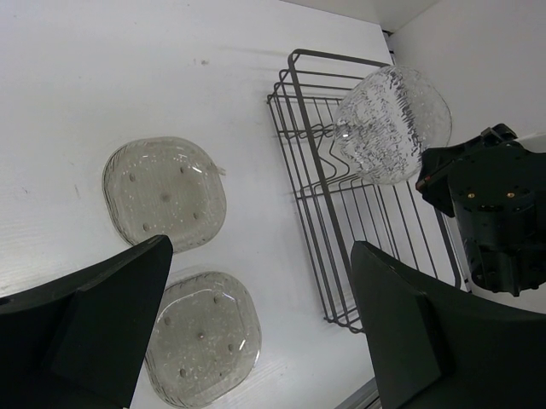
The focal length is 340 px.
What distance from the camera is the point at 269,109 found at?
1.798ft

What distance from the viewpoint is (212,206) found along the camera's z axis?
0.452 metres

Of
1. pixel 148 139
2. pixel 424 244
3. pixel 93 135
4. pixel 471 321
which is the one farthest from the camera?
pixel 424 244

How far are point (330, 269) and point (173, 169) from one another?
0.288 m

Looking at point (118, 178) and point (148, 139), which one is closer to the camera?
point (118, 178)

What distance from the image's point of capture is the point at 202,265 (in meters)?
0.426

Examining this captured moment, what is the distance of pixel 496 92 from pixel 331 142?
0.419 meters

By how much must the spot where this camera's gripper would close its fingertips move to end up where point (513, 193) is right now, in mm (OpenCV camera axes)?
(163, -26, 68)

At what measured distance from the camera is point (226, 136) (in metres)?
0.489

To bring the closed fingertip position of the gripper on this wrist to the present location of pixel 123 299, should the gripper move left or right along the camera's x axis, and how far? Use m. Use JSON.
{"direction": "left", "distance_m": 0.041}

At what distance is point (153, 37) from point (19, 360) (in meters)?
0.489

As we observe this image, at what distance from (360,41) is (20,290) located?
2.514ft

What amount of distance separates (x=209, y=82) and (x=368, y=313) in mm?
452

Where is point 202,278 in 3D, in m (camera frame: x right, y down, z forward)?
(-0.088, 0.088, 0.419)

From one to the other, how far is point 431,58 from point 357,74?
25.2 cm

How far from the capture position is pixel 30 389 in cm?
6.9

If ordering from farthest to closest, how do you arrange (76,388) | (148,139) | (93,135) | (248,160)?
(248,160) → (148,139) → (93,135) → (76,388)

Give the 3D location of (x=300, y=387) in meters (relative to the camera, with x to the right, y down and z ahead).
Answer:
(0.039, 0.252, 0.466)

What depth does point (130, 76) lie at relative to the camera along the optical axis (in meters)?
0.427

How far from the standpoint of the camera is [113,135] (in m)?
0.399

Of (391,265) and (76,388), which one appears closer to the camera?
(76,388)

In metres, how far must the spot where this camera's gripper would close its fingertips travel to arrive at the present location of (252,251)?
0.325

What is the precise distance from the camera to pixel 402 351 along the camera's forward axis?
9.2 centimetres

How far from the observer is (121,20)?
17.20 inches

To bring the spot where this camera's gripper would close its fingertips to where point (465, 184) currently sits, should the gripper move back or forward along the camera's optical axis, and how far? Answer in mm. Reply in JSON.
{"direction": "forward", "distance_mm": 92}

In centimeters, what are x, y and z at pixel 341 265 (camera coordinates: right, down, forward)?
(11.3, 9.6, 55.4)
